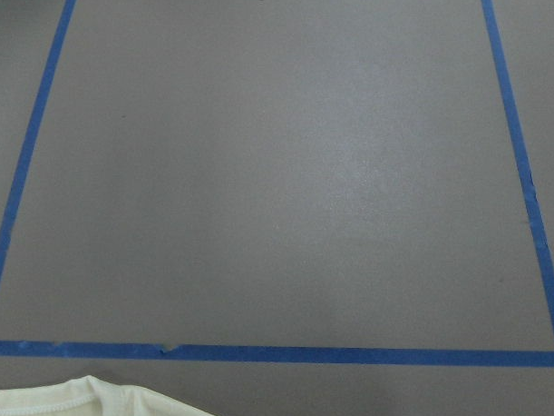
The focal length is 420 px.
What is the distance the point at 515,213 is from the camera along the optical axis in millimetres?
316

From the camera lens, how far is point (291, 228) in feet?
1.022

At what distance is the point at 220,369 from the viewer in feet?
0.901

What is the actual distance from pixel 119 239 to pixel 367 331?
0.620 feet

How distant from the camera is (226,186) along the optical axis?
1.066 feet

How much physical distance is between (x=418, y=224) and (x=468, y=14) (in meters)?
0.223

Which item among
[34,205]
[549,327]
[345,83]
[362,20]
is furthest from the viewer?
[362,20]

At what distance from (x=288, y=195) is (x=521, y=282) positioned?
176 millimetres

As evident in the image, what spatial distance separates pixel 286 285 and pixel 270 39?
0.225 meters

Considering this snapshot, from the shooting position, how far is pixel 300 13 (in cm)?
39.4

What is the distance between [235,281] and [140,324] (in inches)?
2.77

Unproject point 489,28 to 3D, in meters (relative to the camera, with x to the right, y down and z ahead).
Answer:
(0.195, -0.165, 0.386)

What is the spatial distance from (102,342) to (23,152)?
17.1 cm

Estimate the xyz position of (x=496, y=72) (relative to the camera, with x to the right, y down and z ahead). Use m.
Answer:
(0.192, -0.118, 0.367)

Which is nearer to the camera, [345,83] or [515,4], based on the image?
[345,83]

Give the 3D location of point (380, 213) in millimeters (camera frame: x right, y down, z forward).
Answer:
(78, 4, 316)

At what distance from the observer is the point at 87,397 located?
26.6 centimetres

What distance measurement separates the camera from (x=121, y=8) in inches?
15.62

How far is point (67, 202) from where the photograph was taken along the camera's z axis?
0.320 meters

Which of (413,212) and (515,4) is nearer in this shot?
(413,212)

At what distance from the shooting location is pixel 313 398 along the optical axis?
0.268 meters

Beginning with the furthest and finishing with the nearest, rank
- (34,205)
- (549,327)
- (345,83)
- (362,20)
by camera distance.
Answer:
(362,20)
(345,83)
(34,205)
(549,327)

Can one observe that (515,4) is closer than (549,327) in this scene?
No
